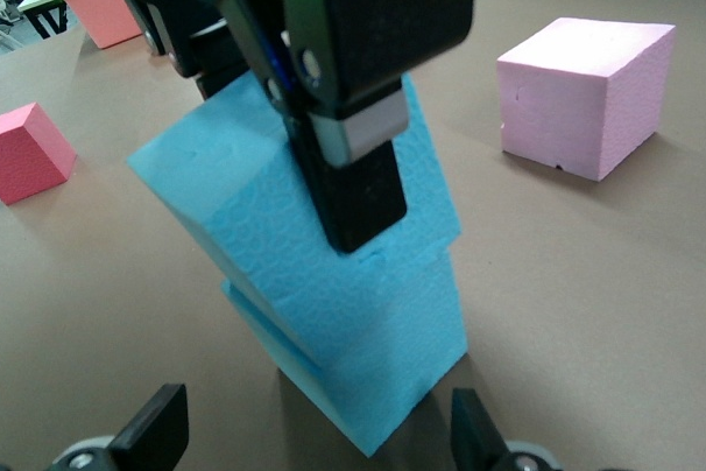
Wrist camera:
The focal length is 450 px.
**Question:** Tell me the sideways offset of the block at (581,84) relative to the end effector.
**Answer:** Estimate: 12.4 cm right.

**Question:** To center the gripper's aim on the block at (581,84), which vertical direction in the camera picture?
**Answer:** Go up.

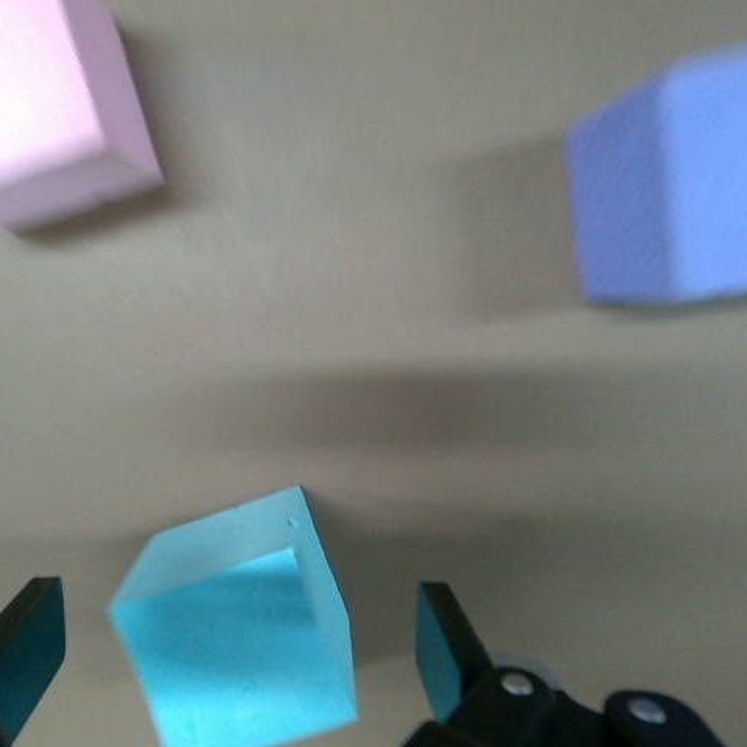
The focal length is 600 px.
**Question:** Tell me the sideways offset of the block at (227,613) relative to the end effector.
**Answer:** Estimate: 0.7 cm left.

**Question:** To center the gripper's aim on the block at (227,613), which vertical direction in the camera picture?
**Answer:** Go down.

